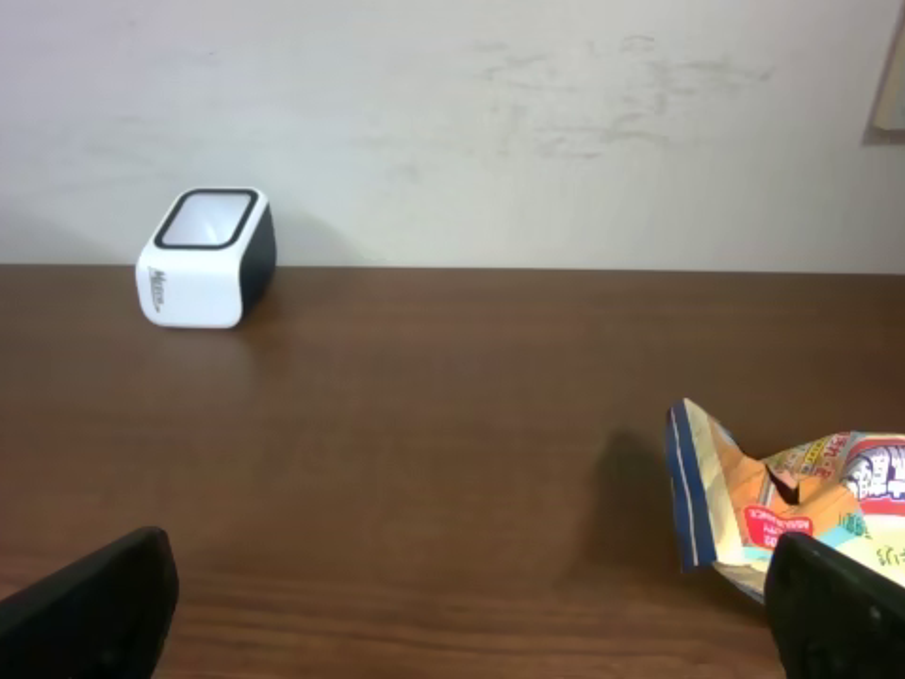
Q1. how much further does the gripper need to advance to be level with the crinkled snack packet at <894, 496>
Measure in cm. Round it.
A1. 15

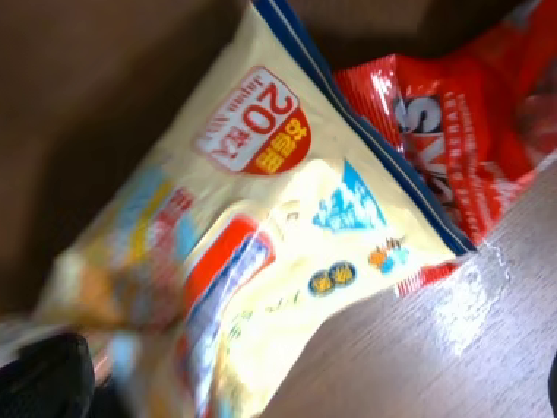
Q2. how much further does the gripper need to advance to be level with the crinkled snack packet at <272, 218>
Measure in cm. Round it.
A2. 7

